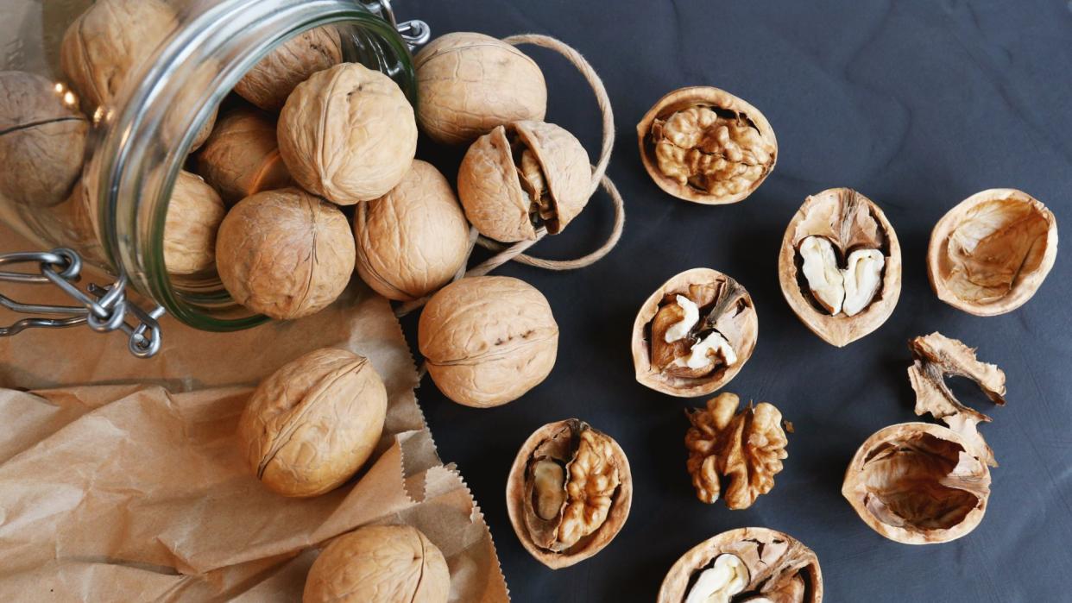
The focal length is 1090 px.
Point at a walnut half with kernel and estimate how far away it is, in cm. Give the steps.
Location: (568, 493)
Endpoints: (553, 568), (583, 421)
Span in the image = √((583 - 553)² + (568 - 421)²) = 150 px
Real span ≈ 4.0 cm
Distance from the camera = focal length × real span / span in the image = 1090 × 4.0 / 150 = 29.1 cm
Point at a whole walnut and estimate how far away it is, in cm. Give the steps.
Location: (313, 422)
Endpoints: (257, 478), (371, 364)
Span in the image = √((371 - 257)² + (478 - 364)²) = 161 px
Real span ≈ 3.9 cm
Distance from the camera = focal length × real span / span in the image = 1090 × 3.9 / 161 = 26.4 cm
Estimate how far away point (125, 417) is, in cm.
27.4
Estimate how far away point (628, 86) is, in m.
0.330
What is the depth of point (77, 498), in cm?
26.7
